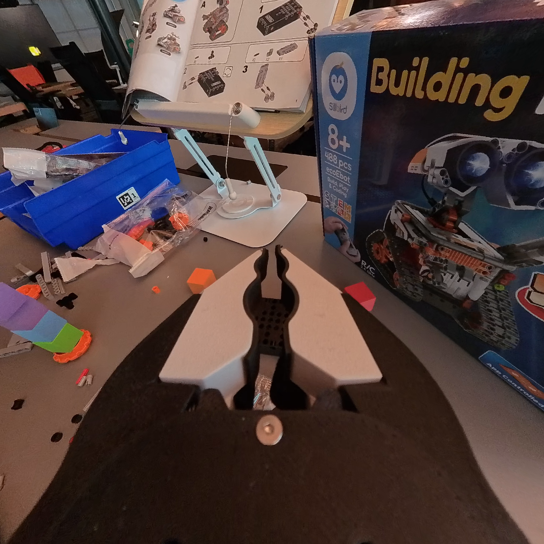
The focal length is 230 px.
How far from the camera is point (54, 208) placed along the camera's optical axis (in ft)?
1.189

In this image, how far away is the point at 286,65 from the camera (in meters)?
0.226

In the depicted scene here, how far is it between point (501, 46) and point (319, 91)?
0.133m

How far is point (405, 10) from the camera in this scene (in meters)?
0.148

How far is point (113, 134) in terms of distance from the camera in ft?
1.854

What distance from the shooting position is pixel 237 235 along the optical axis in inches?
14.95

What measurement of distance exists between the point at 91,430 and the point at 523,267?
0.702 ft

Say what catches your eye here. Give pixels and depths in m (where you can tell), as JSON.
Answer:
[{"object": "orange cube", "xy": [201, 279], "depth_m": 0.294}, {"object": "open booklet", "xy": [235, 44], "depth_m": 0.253}, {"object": "code sticker", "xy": [128, 197], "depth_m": 0.457}, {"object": "blue bin", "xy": [88, 203], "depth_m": 0.402}, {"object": "toy box", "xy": [441, 97], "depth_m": 0.130}, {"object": "red cube", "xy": [360, 294]}]

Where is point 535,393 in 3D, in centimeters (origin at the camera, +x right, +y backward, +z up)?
(20.3, -17.5, -9.4)

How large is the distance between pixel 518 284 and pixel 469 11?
0.500 ft

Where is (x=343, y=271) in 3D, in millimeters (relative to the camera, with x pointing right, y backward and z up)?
(95, -304, 1)

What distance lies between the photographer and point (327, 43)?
6.81 inches

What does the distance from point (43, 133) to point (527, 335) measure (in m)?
1.564

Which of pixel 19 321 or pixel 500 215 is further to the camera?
pixel 19 321

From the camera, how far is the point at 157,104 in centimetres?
29.9

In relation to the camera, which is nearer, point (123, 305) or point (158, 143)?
point (123, 305)

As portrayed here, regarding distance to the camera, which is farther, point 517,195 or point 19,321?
point 19,321

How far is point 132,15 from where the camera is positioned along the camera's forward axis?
486.0cm
